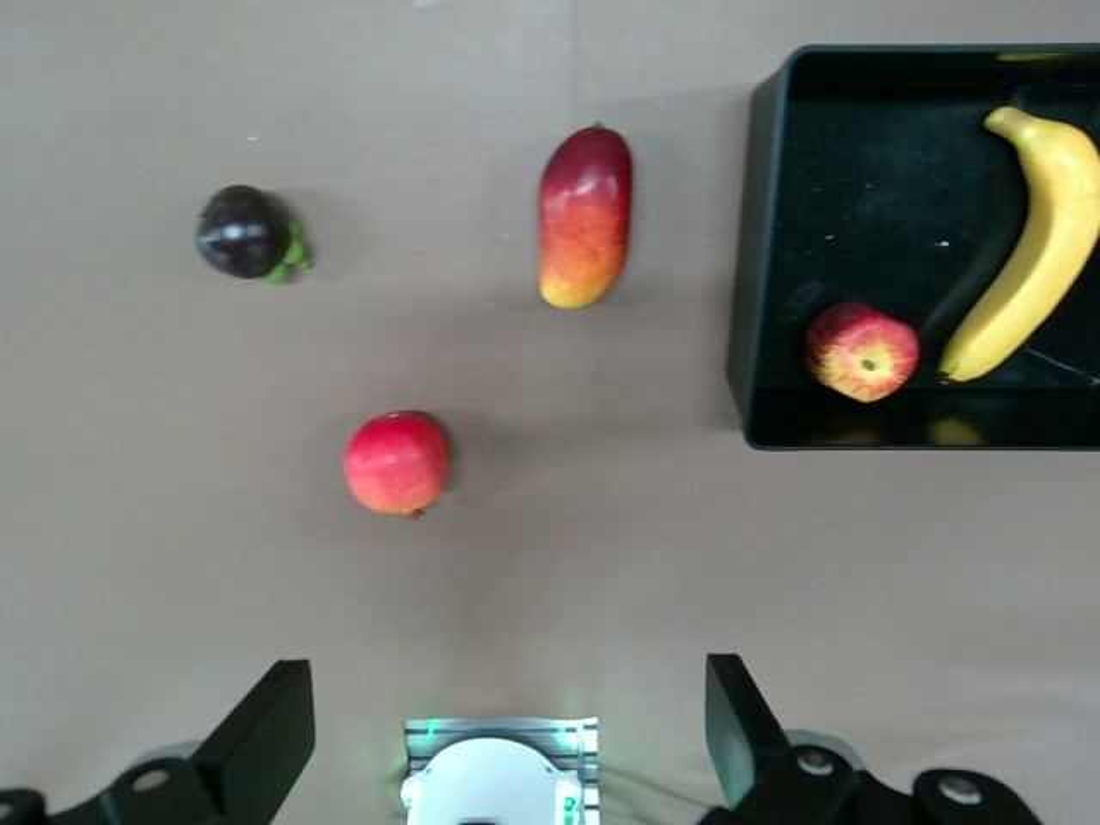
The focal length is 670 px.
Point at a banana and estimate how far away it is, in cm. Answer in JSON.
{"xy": [1059, 162], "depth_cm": 43.9}
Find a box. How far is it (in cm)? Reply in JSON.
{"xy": [884, 201], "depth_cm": 47.7}
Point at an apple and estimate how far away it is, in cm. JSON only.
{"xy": [861, 351], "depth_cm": 45.6}
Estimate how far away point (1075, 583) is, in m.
0.600
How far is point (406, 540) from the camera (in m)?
0.593
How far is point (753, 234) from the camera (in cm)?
43.2
